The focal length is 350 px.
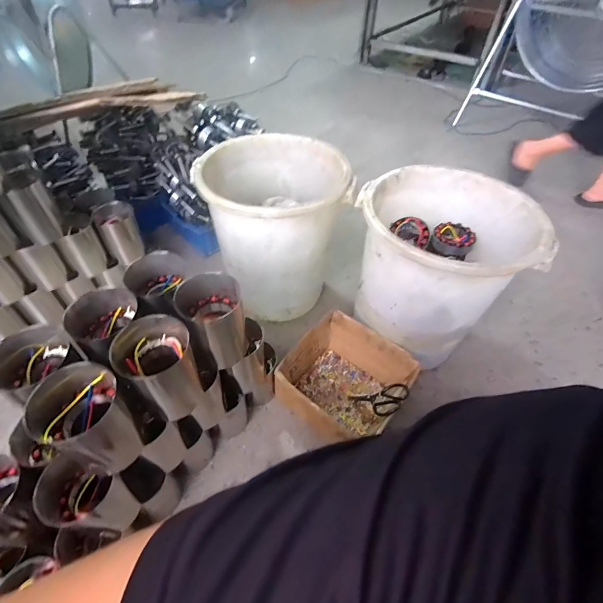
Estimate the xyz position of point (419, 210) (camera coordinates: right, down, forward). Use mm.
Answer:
(344, -266, 1031)

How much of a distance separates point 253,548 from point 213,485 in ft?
2.577

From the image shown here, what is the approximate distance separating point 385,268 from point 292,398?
40.3 cm

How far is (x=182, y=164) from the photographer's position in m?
1.122

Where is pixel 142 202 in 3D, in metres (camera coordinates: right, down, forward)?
(-0.643, -0.400, 1.379)

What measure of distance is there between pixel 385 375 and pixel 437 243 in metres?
0.408

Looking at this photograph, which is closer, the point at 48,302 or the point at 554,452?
the point at 554,452

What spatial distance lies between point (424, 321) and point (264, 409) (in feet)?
1.659

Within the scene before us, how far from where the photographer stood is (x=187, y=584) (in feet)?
0.442

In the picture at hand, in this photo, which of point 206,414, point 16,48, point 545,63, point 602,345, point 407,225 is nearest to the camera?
point 206,414

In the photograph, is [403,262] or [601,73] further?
[601,73]

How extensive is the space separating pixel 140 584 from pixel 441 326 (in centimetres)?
82.8

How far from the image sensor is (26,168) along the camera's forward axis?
921mm

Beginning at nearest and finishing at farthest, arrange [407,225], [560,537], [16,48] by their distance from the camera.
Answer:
1. [560,537]
2. [407,225]
3. [16,48]

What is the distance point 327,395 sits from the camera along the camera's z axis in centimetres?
98.2

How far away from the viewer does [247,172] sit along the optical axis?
112.3 cm

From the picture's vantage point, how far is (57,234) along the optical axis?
3.134 feet

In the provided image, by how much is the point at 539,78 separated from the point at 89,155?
2567 millimetres

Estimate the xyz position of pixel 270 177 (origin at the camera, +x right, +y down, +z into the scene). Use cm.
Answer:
(-10.3, -40.7, 114.4)

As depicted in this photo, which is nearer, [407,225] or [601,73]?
[407,225]

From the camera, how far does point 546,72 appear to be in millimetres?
2163

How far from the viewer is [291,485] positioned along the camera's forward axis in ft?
0.538

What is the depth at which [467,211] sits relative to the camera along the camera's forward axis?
979mm
